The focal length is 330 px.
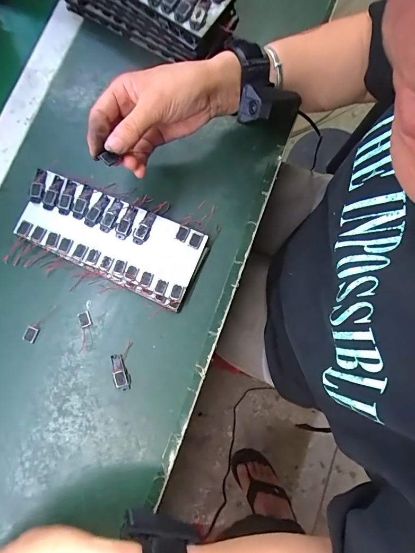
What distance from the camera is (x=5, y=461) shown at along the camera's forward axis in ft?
1.131

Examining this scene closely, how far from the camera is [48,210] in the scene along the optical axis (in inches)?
14.59

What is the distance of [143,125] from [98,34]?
239 millimetres

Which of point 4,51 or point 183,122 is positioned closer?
point 183,122

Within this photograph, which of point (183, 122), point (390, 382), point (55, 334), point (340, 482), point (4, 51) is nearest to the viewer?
point (390, 382)

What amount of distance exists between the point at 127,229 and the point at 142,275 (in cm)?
5.4

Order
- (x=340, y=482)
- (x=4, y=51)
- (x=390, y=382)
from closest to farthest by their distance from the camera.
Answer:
(x=390, y=382) < (x=4, y=51) < (x=340, y=482)

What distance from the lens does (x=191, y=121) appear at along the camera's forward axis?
1.085 feet

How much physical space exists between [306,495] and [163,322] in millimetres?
934

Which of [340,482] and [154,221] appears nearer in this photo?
[154,221]

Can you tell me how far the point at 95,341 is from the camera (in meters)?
0.366

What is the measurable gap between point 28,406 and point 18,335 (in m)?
0.077

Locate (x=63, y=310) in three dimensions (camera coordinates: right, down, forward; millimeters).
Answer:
(-161, 38, 370)

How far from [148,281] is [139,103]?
172 mm

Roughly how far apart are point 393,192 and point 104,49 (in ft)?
1.322

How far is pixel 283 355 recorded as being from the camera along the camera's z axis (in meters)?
0.469

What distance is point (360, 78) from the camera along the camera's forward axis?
372mm

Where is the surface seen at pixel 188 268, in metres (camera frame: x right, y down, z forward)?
(-0.021, -0.008, 0.364)

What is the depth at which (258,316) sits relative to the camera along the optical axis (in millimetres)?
510

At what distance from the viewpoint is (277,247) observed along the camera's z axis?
0.528 m

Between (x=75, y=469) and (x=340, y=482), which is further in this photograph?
(x=340, y=482)

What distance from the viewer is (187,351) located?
36.5cm

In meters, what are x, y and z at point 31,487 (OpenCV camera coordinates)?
(-0.180, 0.215, 0.338)
